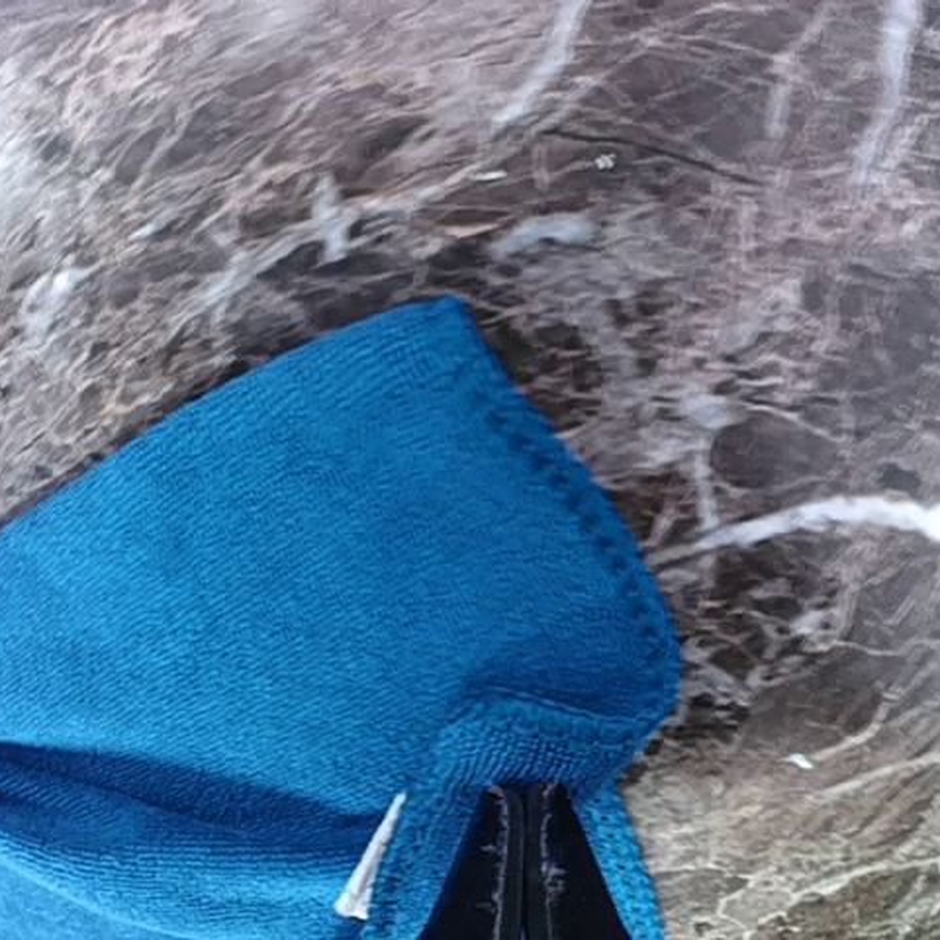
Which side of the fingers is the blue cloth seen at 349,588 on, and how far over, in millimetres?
It's 27 mm to the left.
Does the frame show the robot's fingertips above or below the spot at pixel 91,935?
The robot's fingertips appear above the spot at pixel 91,935 in the frame.
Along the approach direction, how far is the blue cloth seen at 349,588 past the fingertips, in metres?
Something like 0.020 m.
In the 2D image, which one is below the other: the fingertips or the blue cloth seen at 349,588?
In the 2D image, the fingertips are below the blue cloth seen at 349,588.
